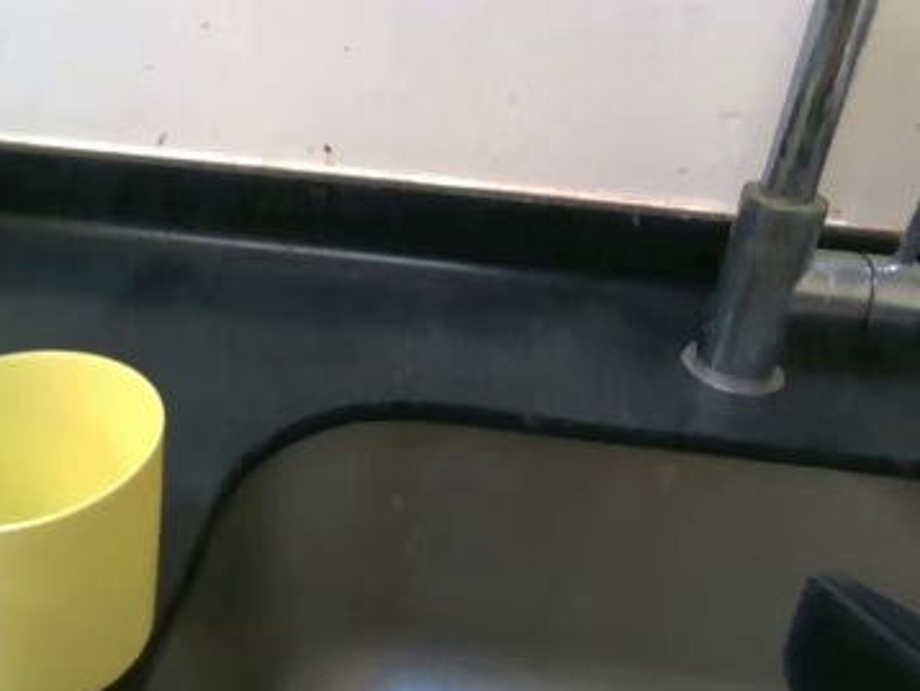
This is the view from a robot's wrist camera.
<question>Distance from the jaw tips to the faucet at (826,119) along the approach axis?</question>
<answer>0.289 meters</answer>
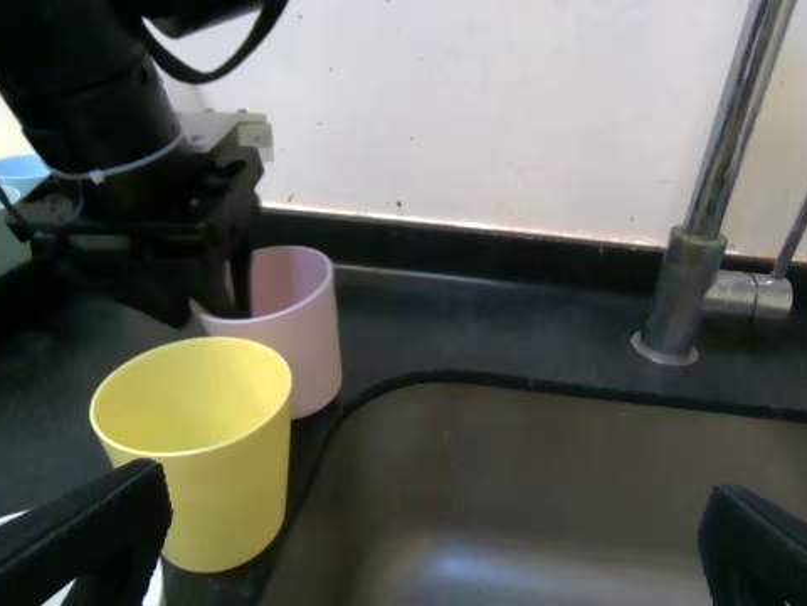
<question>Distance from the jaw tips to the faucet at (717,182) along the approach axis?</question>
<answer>0.290 meters</answer>
